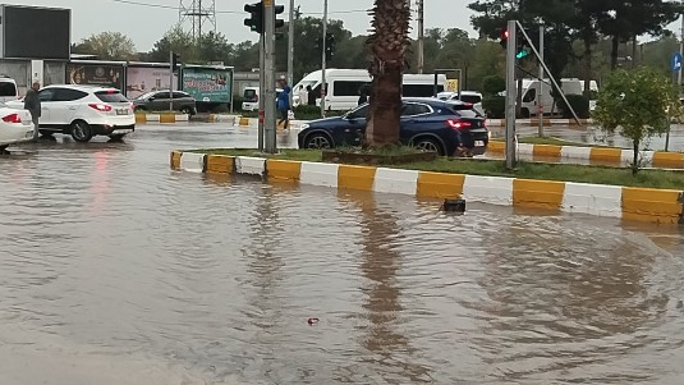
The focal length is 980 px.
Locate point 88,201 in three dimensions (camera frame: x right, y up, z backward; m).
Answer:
(-3.47, -0.13, -13.21)

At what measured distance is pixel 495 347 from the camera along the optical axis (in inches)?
251

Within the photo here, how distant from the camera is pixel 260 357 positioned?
6.04 metres

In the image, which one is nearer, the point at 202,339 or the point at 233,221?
the point at 202,339

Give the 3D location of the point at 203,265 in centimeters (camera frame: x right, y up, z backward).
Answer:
(-126, -67, -890)

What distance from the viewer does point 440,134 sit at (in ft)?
64.3

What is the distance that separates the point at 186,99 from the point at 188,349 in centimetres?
4395

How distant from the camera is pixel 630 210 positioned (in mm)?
12743

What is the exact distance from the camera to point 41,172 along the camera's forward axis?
1714 centimetres

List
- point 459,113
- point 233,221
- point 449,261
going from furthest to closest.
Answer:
point 459,113
point 233,221
point 449,261

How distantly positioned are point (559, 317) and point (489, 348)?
3.46 ft

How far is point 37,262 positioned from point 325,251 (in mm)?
2774

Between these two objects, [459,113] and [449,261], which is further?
[459,113]

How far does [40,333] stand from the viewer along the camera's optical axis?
6.45m

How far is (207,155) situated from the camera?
1824cm

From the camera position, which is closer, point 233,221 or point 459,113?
point 233,221

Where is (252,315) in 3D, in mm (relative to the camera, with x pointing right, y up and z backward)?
(-647, -886, -7075)

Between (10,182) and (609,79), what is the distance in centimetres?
922

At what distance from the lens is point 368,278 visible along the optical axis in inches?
333

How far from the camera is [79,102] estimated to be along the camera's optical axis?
25308 millimetres

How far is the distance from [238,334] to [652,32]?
51.7 metres

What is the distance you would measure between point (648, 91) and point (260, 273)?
7326 millimetres

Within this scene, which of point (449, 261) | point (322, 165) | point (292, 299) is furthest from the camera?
point (322, 165)
